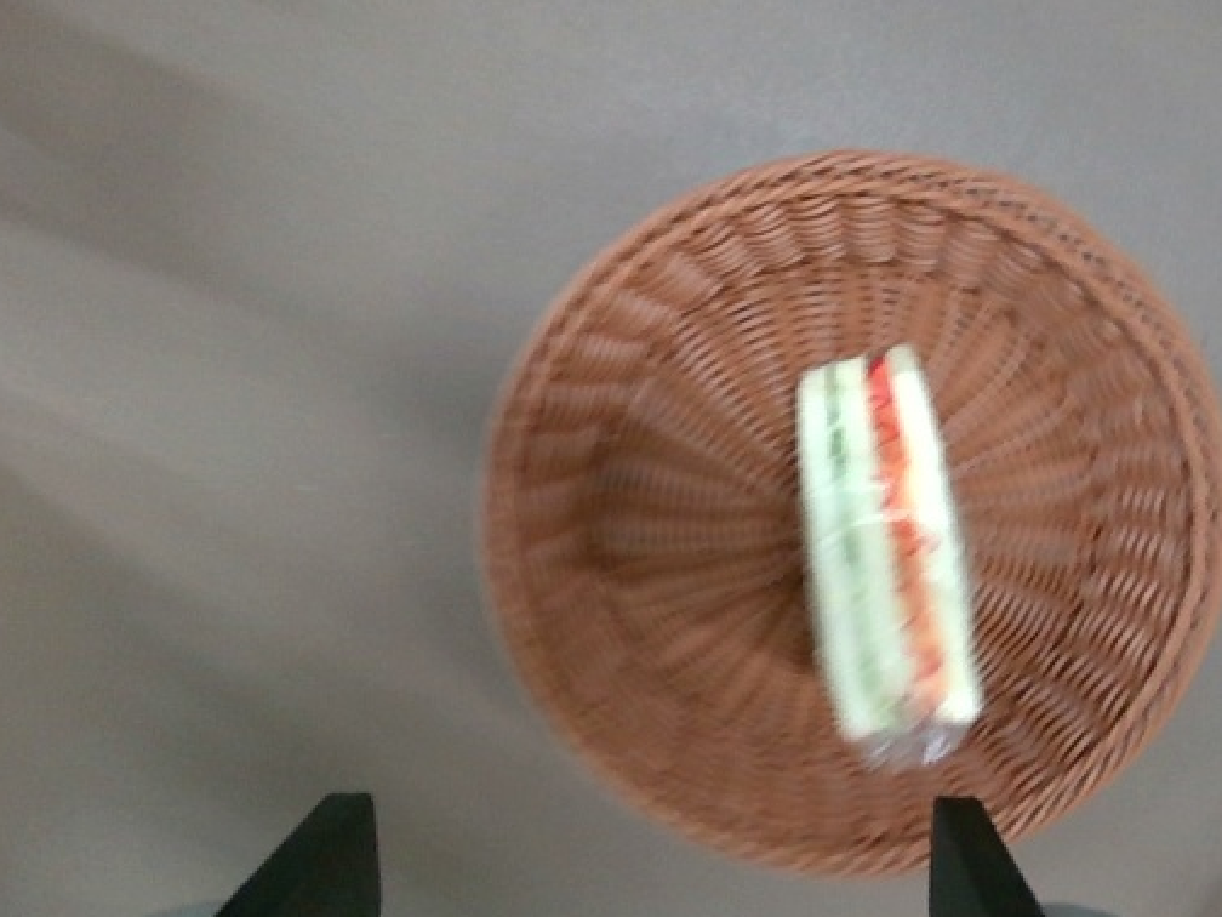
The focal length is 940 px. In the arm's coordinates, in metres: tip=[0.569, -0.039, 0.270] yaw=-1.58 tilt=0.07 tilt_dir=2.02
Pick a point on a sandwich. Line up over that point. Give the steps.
Sandwich: pixel (883, 551)
Where the gripper would land: (735, 514)
Error right in the image ≈ 0.055 m
Error up in the image ≈ 0.004 m
Image right, in the arm's axes = (cos(yaw), sin(yaw)) = (cos(-1.58), sin(-1.58)) = (-0.009, -1.000)
Image up, in the arm's axes = (-sin(yaw), cos(yaw)) = (1.000, -0.009)
Move = error right × image right + error up × image up = 0.055 × (-0.009, -1.000) + 0.004 × (1.000, -0.009) = (0.004, -0.055) m
Goal = tip + move = (0.569, -0.039) + (0.004, -0.055) = (0.573, -0.094) m
Length of the move = √(0.004² + (-0.055)²) = 0.055 m
Lined up already (within 0.02 m)? 0.055 ≥ 0.02, so no
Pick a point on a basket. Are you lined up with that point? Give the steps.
Basket: pixel (604, 522)
Where the gripper would land: (735, 514)
Error right in the image ≈ -0.058 m
Error up in the image ≈ -0.005 m
Image right, in the arm's axes = (cos(yaw), sin(yaw)) = (cos(-1.58), sin(-1.58)) = (-0.009, -1.000)
Image up, in the arm's axes = (-sin(yaw), cos(yaw)) = (1.000, -0.009)
Move = error right × image right + error up × image up = -0.058 × (-0.009, -1.000) + (-0.005) × (1.000, -0.009) = (-0.004, 0.058) m
Goal = tip + move = (0.569, -0.039) + (-0.004, 0.058) = (0.565, 0.019) m
Length of the move = √((-0.004)² + 0.058²) = 0.058 m
Lined up (within 0.02 m)? 0.058 ≥ 0.02, so no
